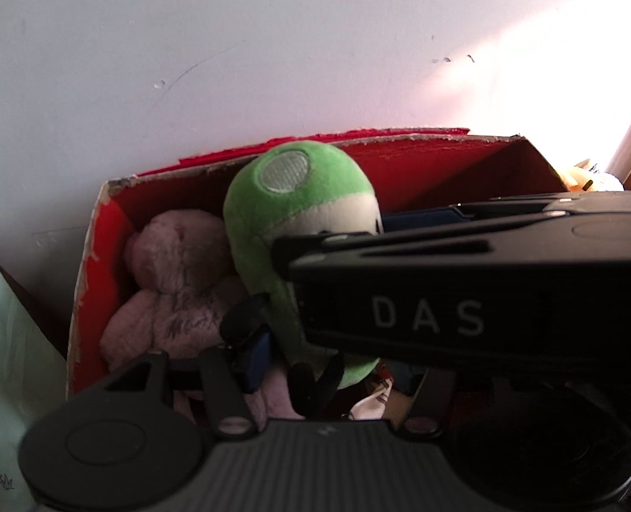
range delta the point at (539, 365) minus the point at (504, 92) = -7.3in
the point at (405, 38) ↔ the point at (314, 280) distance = 8.1in
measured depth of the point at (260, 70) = 7.5in
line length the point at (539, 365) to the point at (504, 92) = 11.2in
